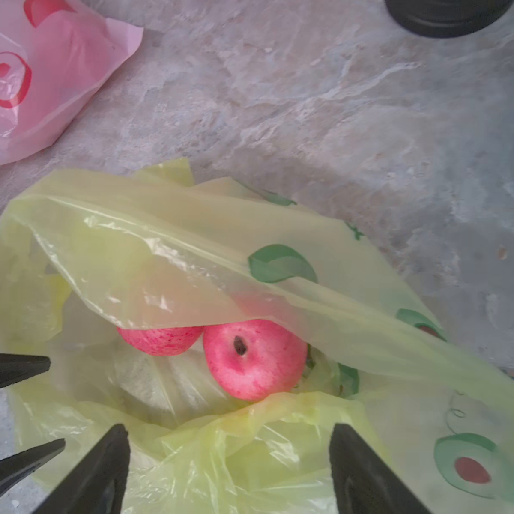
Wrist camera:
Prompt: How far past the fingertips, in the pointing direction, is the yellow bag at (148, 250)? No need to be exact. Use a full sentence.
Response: Along the gripper's pointing direction, the yellow bag at (148, 250) lies ahead of the fingertips by 6 cm.

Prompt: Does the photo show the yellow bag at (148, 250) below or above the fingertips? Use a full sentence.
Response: The yellow bag at (148, 250) appears above the fingertips in the photo.

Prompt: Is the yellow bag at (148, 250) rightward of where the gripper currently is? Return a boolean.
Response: false

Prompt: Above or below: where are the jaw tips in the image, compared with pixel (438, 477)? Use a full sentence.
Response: In the image, the jaw tips are above pixel (438, 477).

